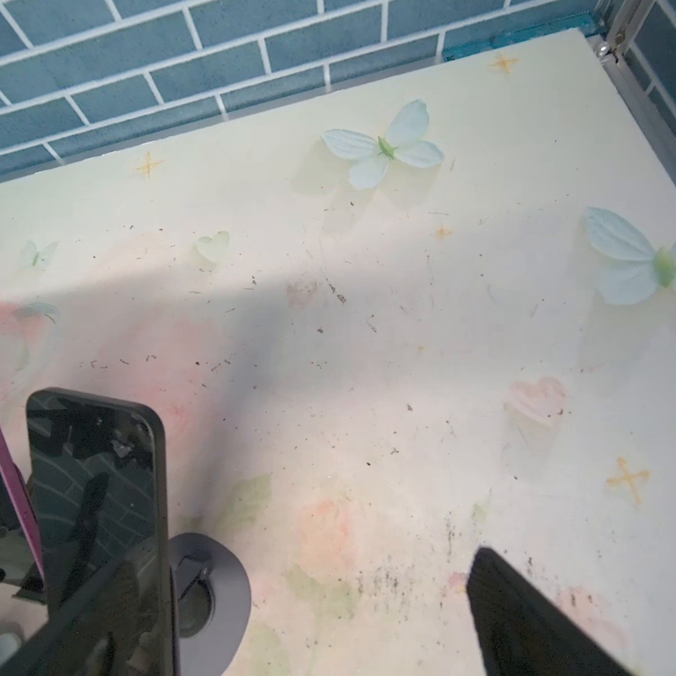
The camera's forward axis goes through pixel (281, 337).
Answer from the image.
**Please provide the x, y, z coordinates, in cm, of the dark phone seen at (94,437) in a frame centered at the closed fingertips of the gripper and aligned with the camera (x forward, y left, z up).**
(6.7, 8.6, 1.6)

